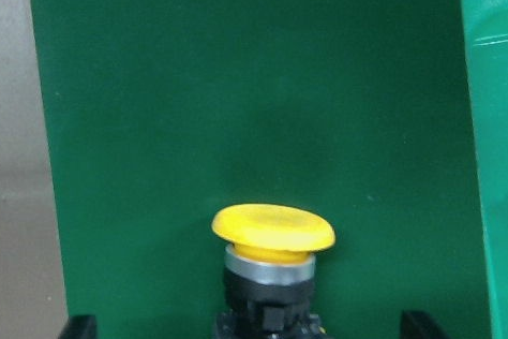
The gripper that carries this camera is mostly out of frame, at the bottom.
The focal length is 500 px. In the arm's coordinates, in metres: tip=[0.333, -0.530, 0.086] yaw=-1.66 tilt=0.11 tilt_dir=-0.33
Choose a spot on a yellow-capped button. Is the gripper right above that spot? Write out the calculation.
Yellow-capped button: pixel (267, 233)
Spot straight below the gripper: (246, 327)
Offset right in the image ≈ 0.006 m
Offset up in the image ≈ 0.032 m
Image right, in the arm's axes = (cos(yaw), sin(yaw)) = (cos(-1.66), sin(-1.66)) = (-0.089, -0.996)
Image up, in the arm's axes = (-sin(yaw), cos(yaw)) = (0.996, -0.089)
Move = offset right * image right + offset up * image up = 0.006 * (-0.089, -0.996) + 0.032 * (0.996, -0.089) = (0.031, -0.009) m
New position = tip + move = (0.333, -0.530) + (0.031, -0.009) = (0.364, -0.539) m
Length of the move = sqrt(0.031^2 + (-0.009)^2) = 0.032 m
Lined up (within 0.02 m)? 0.032 >= 0.02, so no
